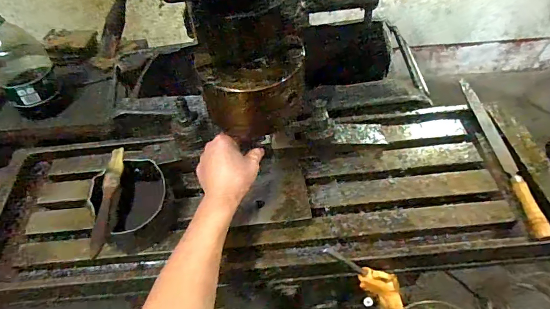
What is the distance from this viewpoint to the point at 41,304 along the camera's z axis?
43.6 cm

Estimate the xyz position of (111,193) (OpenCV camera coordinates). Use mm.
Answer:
(-212, 50, 484)

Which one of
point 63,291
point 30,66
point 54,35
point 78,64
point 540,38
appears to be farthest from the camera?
point 540,38

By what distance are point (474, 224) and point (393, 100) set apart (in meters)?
0.226

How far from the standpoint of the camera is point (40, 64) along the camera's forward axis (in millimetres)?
1206

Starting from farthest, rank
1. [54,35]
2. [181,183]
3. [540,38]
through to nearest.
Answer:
[540,38], [54,35], [181,183]

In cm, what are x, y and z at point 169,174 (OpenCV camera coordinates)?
(-15.8, 2.9, 56.1)

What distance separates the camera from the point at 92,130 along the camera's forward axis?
51.49 inches

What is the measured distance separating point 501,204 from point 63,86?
1316 mm

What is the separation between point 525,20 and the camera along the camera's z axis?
1.746 meters

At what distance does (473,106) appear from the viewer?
0.615m

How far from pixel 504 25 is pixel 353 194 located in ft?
5.500

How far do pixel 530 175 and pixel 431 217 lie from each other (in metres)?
0.168

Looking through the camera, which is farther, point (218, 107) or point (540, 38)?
point (540, 38)

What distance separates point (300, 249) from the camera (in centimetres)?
49.3

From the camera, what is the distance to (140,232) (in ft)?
1.658

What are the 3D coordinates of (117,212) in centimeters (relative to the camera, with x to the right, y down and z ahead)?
(-20.9, 7.6, 49.6)

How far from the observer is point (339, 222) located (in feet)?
1.622

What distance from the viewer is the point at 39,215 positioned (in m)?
0.554

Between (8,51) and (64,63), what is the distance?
0.181 meters

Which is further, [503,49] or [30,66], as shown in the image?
[503,49]

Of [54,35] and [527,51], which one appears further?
[527,51]

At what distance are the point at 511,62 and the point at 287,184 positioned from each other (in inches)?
74.25
